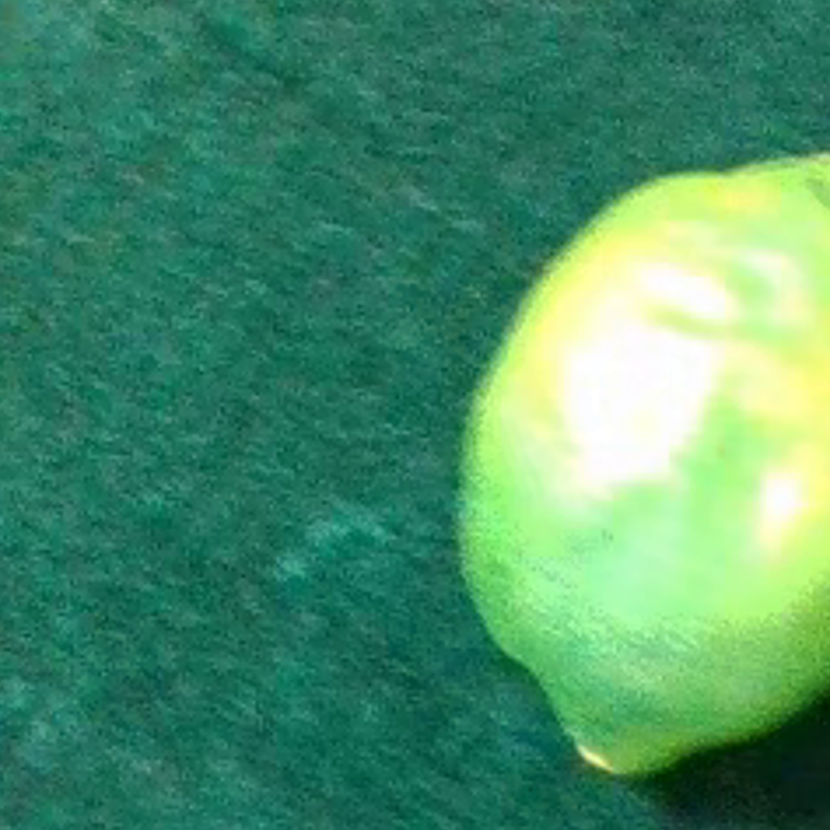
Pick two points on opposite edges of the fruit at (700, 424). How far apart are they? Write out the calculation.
Real span ≈ 7.5 cm
Edge pixels: (665, 177), (745, 738)
Span in pixels = sqrt((745 - 665)^2 + (738 - 177)^2) = 567 px
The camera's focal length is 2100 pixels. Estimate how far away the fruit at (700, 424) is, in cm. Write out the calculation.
Distance = focal length * real span / span in pixels = 2100 * 7.5 / 567 = 27.8 cm
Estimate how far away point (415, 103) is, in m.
0.340
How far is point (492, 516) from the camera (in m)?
0.277
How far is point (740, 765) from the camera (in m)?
0.323
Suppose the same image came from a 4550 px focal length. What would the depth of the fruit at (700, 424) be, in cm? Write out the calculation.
Distance = focal length * real span / span in pixels = 4550 * 7.5 / 567 = 60.2 cm
